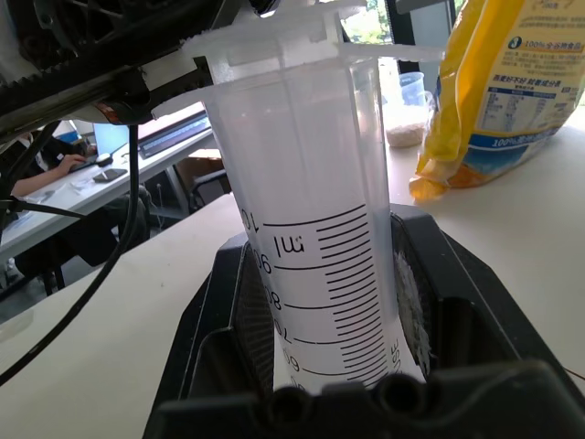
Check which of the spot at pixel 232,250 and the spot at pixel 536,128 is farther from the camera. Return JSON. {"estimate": "spot at pixel 536,128"}
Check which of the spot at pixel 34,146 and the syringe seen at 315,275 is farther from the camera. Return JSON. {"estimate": "spot at pixel 34,146"}
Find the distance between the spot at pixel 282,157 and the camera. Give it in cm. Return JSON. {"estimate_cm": 6.6}
